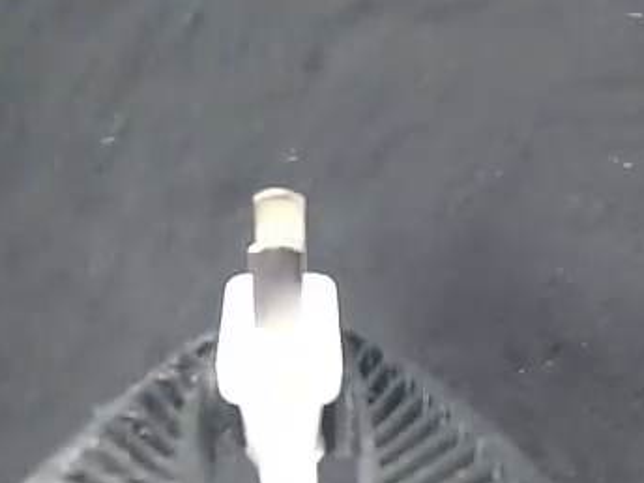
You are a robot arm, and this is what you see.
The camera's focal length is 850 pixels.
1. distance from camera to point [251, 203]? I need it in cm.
About 16.4 centimetres
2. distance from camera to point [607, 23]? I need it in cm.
About 16.5 centimetres
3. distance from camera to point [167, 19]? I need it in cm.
About 16.4 centimetres
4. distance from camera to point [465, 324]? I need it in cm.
About 16.4 centimetres
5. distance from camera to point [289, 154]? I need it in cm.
About 16.4 centimetres
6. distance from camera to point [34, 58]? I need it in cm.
About 16.4 centimetres
